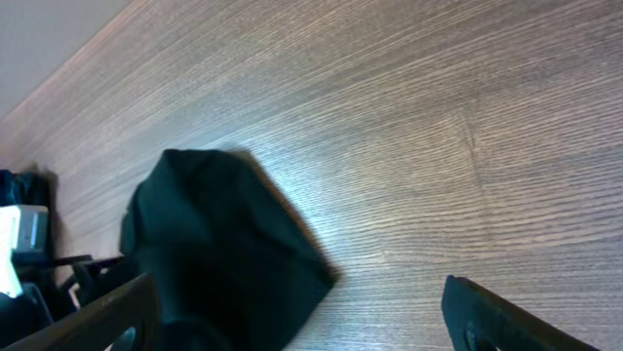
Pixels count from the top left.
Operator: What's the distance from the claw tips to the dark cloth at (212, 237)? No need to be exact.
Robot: 23 centimetres
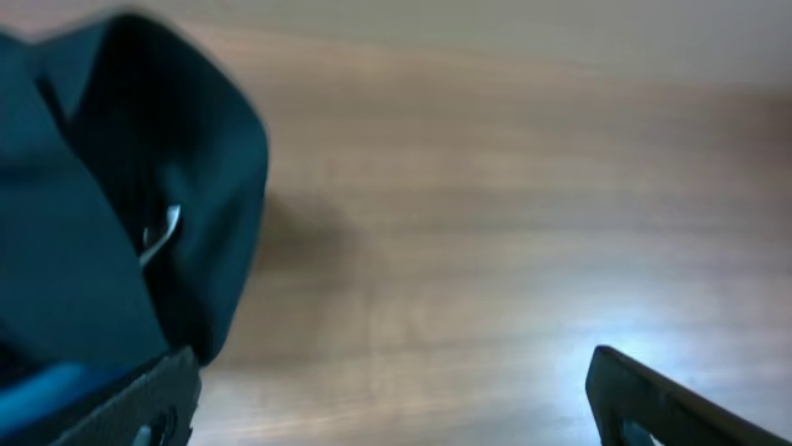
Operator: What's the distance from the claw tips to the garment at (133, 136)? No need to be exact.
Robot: 17 centimetres
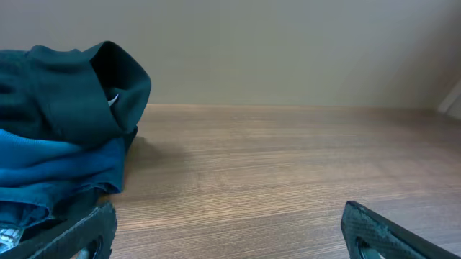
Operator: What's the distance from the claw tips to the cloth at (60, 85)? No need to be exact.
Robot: 27 centimetres
